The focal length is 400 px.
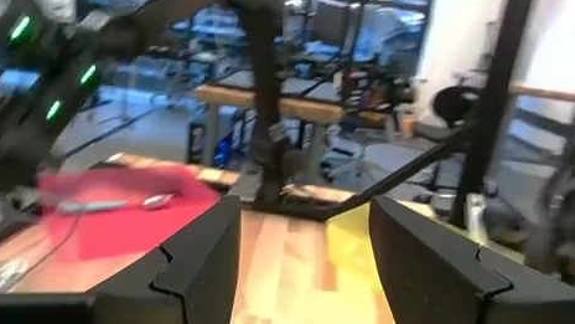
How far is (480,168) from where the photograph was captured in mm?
735

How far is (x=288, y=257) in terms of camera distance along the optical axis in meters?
0.648

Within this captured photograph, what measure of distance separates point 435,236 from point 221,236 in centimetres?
4.3

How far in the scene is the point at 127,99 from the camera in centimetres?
435.5

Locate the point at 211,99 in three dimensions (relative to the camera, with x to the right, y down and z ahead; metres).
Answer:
(-0.398, -0.322, 2.058)

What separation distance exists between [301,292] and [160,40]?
38.9 centimetres

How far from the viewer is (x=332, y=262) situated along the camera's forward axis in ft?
2.140

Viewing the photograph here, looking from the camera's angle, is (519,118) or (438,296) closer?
(438,296)

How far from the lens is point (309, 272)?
0.620 metres

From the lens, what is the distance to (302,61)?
300.5cm

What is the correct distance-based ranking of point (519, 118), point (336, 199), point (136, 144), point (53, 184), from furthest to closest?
1. point (519, 118)
2. point (136, 144)
3. point (336, 199)
4. point (53, 184)

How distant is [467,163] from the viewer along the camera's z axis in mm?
737

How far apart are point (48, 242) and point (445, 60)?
163.55 inches

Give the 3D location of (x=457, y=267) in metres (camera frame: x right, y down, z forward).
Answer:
(0.028, 0.017, 0.069)

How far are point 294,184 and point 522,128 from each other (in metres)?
3.602

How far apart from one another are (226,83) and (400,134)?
4.879 feet

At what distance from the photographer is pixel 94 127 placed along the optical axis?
3.647 metres

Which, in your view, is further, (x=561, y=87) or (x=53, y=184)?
(x=561, y=87)

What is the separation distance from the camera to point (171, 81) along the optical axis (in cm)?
427.7

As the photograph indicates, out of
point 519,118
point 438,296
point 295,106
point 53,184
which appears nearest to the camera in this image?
point 438,296

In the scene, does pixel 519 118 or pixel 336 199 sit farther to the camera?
pixel 519 118

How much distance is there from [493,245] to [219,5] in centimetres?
56.6

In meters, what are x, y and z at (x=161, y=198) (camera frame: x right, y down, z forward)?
(-0.236, 0.067, 0.744)
